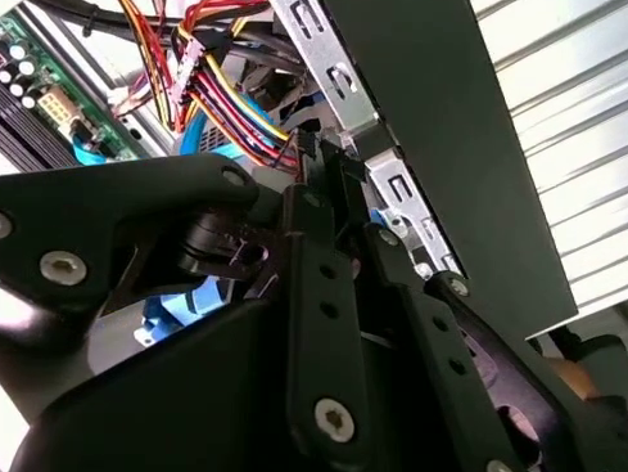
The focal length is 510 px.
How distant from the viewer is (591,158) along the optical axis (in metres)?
0.403

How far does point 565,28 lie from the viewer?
0.334m

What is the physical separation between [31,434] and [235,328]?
31 millimetres

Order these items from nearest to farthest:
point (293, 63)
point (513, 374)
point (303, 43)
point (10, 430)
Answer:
point (10, 430) → point (513, 374) → point (303, 43) → point (293, 63)

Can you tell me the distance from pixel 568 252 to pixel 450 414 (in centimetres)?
43.9

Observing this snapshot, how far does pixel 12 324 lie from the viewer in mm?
64

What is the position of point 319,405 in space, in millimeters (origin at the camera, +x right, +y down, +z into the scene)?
(1, 21, 66)

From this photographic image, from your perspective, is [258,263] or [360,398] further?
[258,263]

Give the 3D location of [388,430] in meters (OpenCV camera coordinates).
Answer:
(0.011, 0.029, 0.077)

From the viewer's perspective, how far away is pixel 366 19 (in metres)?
0.142

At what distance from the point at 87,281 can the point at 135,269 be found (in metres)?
0.029

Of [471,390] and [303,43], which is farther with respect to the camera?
[303,43]

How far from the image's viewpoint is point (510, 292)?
0.724ft

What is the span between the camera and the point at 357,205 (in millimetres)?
139

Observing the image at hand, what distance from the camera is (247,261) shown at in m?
0.115

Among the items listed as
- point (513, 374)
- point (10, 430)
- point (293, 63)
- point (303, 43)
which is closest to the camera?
point (10, 430)

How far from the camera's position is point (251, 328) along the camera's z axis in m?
0.081

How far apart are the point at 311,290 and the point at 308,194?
0.134 ft

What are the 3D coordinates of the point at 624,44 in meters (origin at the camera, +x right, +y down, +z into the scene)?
(0.211, -0.130, 0.346)

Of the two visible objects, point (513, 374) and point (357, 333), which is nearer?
point (357, 333)

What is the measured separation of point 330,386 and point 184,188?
49mm

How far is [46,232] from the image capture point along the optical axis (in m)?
0.071

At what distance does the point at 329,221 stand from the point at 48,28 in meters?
0.261
